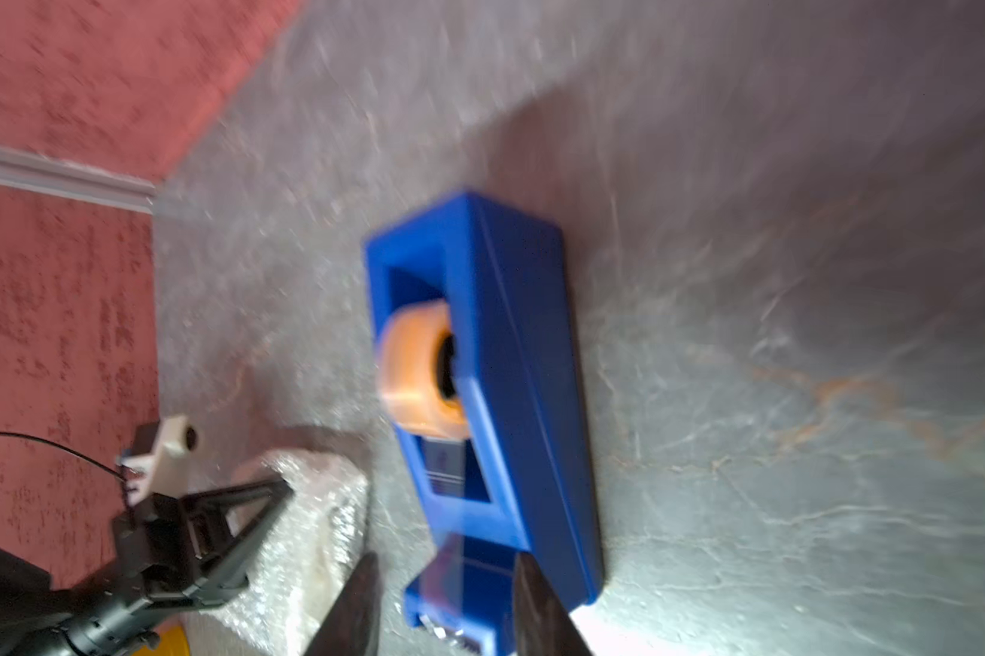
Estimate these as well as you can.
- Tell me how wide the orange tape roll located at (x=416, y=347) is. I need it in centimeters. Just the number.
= 2.6
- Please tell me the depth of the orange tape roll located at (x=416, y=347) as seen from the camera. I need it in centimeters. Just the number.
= 13.5
